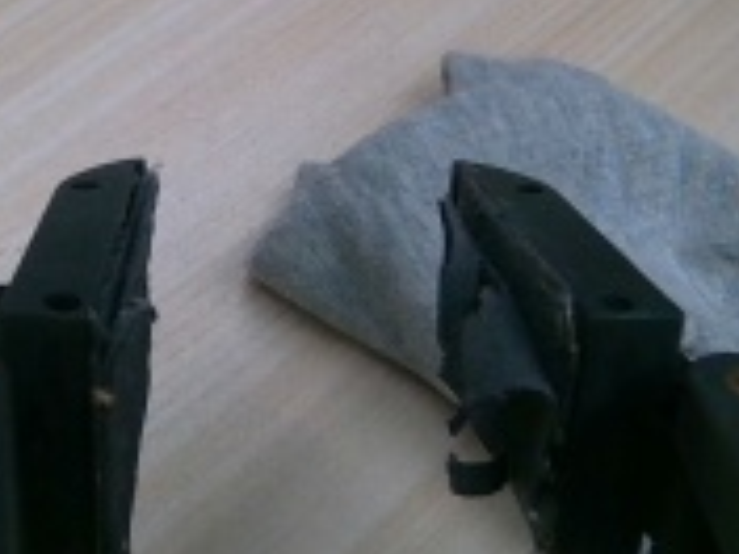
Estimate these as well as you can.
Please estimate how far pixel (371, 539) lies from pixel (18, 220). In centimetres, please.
7.7 centimetres
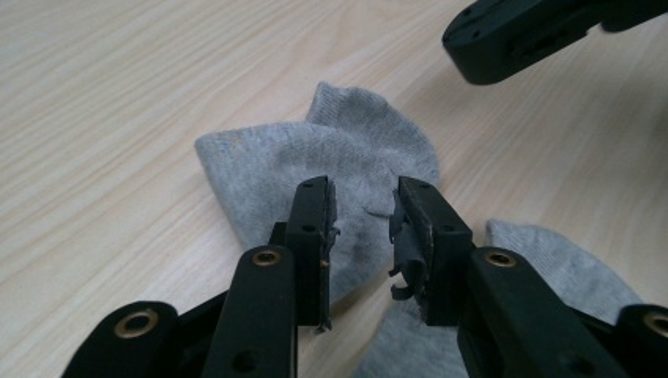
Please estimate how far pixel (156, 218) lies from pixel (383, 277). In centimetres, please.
9.8 centimetres
